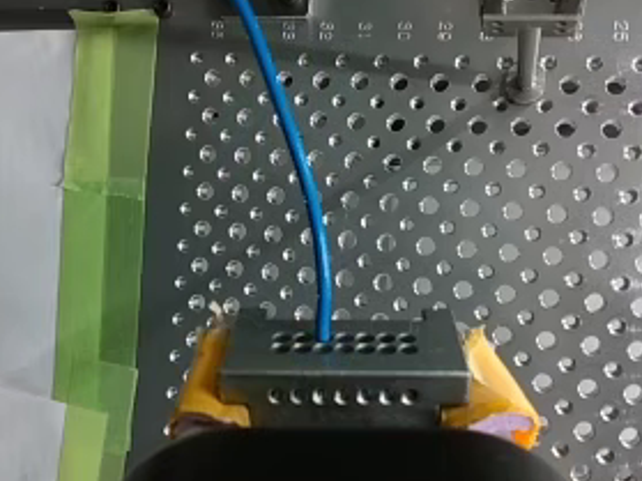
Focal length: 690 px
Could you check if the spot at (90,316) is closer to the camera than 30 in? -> yes
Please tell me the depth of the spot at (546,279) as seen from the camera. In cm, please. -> Its depth is about 32.6 cm.
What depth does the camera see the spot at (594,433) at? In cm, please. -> I'd estimate 32.1 cm.
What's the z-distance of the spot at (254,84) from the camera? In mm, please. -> About 366 mm.
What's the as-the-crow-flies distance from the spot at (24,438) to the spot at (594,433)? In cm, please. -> They're about 31.1 cm apart.
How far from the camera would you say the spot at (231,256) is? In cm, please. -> Roughly 36.8 cm from the viewpoint.
